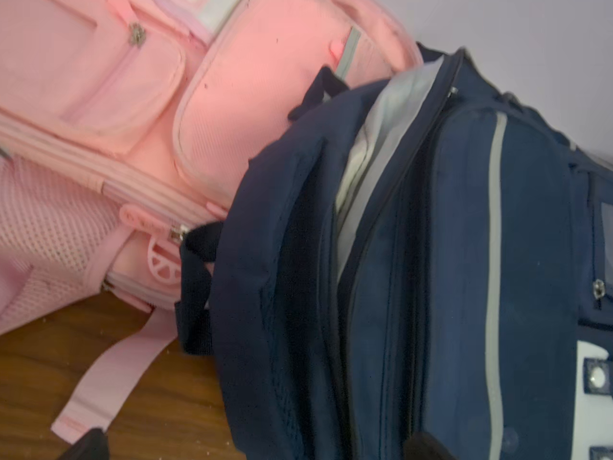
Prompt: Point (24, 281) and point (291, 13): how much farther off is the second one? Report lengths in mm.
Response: approximately 130 millimeters

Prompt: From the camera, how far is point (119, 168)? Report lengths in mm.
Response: approximately 173 millimeters

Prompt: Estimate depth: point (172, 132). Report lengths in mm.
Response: approximately 190 millimeters

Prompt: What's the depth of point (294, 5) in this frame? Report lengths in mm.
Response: approximately 281 millimeters

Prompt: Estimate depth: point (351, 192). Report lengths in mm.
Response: approximately 163 millimeters

